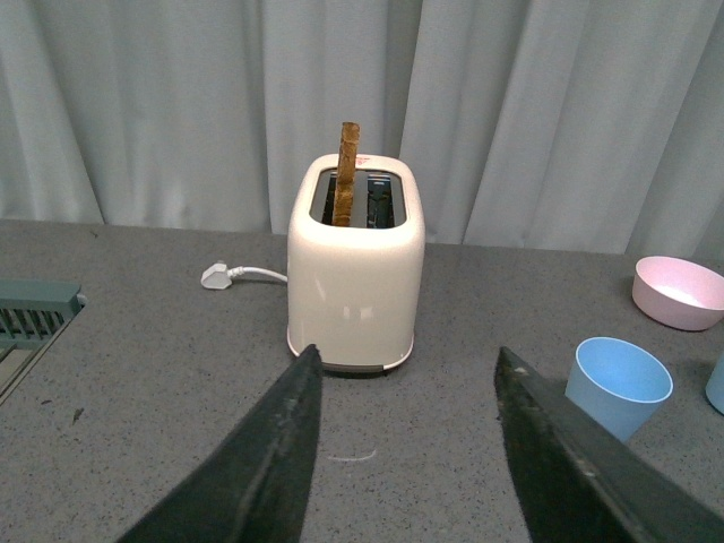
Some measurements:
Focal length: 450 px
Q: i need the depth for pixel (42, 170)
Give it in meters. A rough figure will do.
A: 0.66 m
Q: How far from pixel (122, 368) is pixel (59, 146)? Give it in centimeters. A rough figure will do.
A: 38 cm
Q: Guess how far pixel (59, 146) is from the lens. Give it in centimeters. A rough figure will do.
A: 64 cm
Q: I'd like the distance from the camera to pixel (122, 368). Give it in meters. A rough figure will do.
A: 0.46 m
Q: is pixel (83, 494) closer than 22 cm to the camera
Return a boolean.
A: false
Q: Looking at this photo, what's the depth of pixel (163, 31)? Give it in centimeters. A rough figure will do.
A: 57 cm
